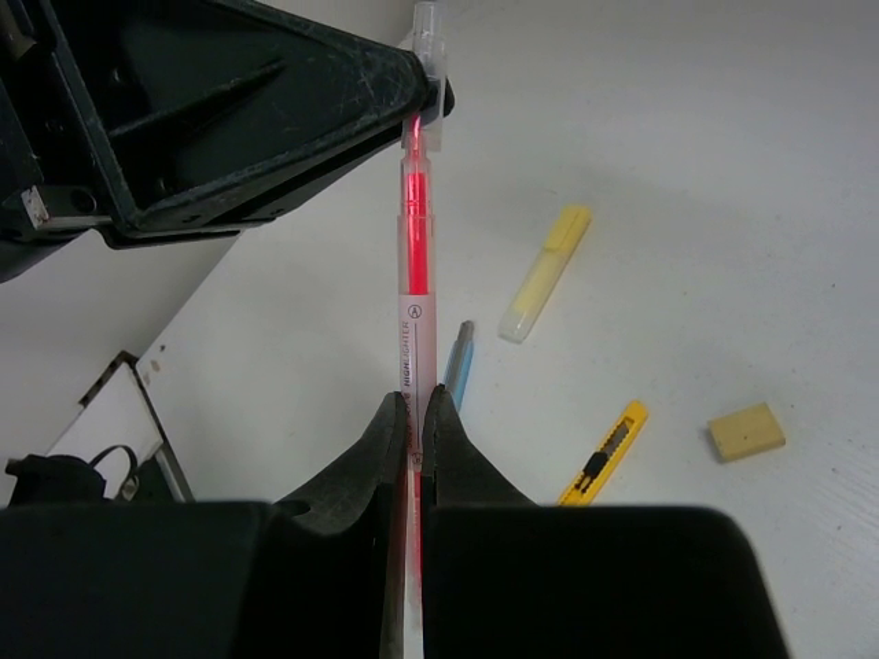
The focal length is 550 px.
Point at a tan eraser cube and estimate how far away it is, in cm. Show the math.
Location: (746, 433)
Edge pixels: (716, 444), (777, 423)
Apparent size = sqrt((777 - 716)^2 + (444 - 423)^2) = 65 px
Real size: about 3.2 cm
Depth = focal length * real size / apparent size = 550 * 3.2 / 65 = 27.1 cm
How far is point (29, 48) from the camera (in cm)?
13.3
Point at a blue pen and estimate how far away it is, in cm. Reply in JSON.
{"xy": [462, 350], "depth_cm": 42.5}
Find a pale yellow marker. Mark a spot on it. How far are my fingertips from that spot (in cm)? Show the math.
Where the fingertips would meet: at (423, 403), depth: about 14.9 cm
Pale yellow marker: at (563, 240), depth: about 41.2 cm
Forward = object depth - fingertip depth = 41.2 - 14.9 = 26.3 cm
Right of the fingertips: about 9.7 cm
Down from the fingertips: about -8.9 cm
Total distance = sqrt(forward^2 + right^2 + down^2) = sqrt(26.3^2 + 9.7^2 + (-8.9)^2) = 29.4 cm
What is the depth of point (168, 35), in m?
0.137
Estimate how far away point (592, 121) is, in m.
0.472
